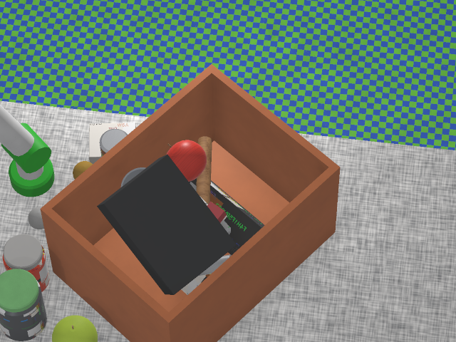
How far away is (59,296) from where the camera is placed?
10.185ft

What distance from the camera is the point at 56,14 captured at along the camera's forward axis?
14.026 ft

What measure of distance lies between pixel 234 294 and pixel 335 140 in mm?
430

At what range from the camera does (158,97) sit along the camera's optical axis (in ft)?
13.61

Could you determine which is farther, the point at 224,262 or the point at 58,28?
the point at 58,28

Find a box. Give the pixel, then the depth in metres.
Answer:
[167, 225], 2.865 metres

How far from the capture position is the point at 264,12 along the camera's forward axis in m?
4.27

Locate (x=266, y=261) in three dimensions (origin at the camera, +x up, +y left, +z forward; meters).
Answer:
(-0.152, -0.065, 2.994)

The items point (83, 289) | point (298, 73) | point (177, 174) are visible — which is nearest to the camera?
point (177, 174)

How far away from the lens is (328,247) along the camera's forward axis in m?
3.15

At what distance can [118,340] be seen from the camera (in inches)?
120.40

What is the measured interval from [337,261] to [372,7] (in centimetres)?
127.6

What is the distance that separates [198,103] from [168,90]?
1.05m

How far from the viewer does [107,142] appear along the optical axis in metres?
3.11

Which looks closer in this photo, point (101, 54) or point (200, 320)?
point (200, 320)

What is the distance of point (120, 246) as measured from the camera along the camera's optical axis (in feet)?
10.34

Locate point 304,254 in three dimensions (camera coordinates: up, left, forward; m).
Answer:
(-0.144, -0.133, 3.112)

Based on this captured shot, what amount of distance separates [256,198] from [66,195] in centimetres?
40.0
